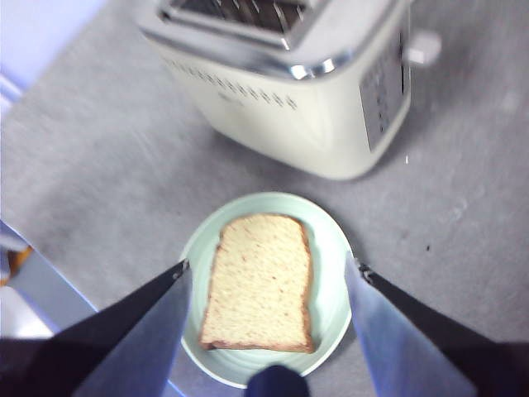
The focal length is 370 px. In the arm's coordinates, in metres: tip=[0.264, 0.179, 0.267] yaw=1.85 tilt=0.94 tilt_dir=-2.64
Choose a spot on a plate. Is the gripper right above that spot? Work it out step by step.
Plate: pixel (331, 249)
Going straight down, the gripper lands at: (347, 365)
Offset right in the picture: about -0.004 m
Offset up in the picture: about 0.107 m
Picture right, in the arm's axes = (cos(yaw), sin(yaw)) = (cos(1.85), sin(1.85)) = (-0.276, 0.961)
Picture up, in the arm's axes = (-sin(yaw), cos(yaw)) = (-0.961, -0.276)
Move = offset right * picture right + offset up * picture up = -0.004 * (-0.276, 0.961) + 0.107 * (-0.961, -0.276) = (-0.102, -0.033) m
Goal = tip + move = (0.264, 0.179) + (-0.102, -0.033) = (0.162, 0.146) m
Length of the move = sqrt((-0.102)^2 + (-0.033)^2) = 0.107 m
Lined up (within 0.02 m)? 0.107 >= 0.02, so no
